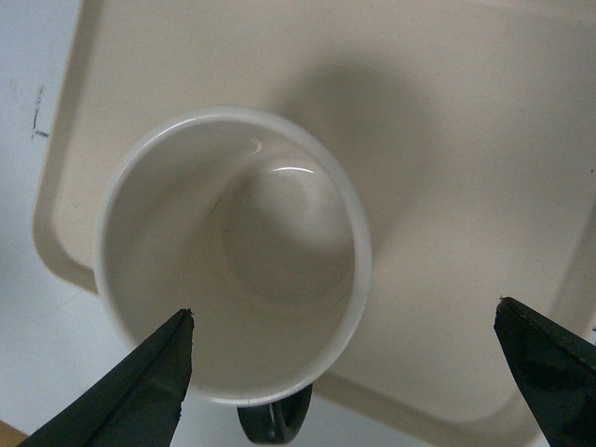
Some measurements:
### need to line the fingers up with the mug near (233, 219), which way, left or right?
Left.

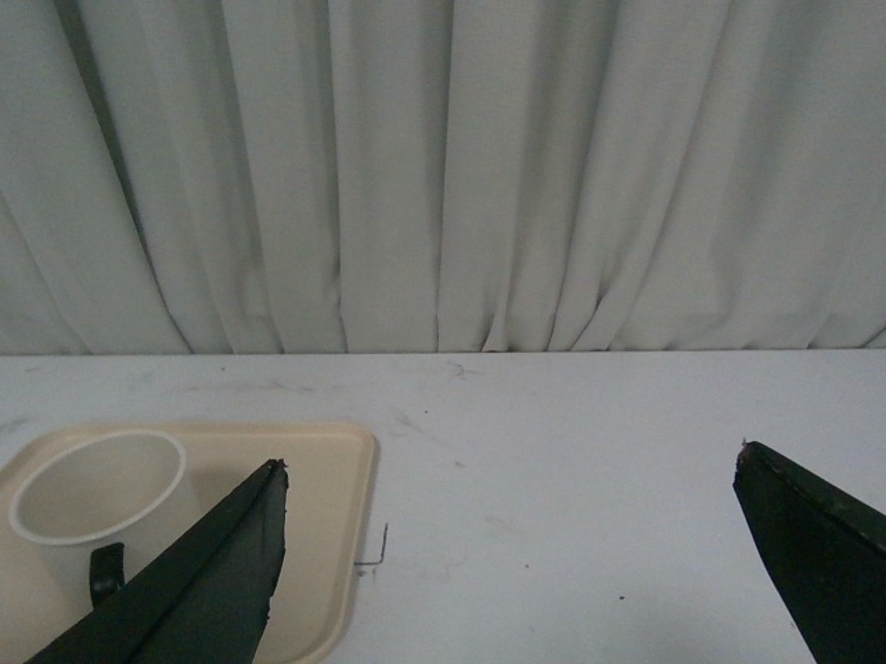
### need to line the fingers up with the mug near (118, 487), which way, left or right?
Left.

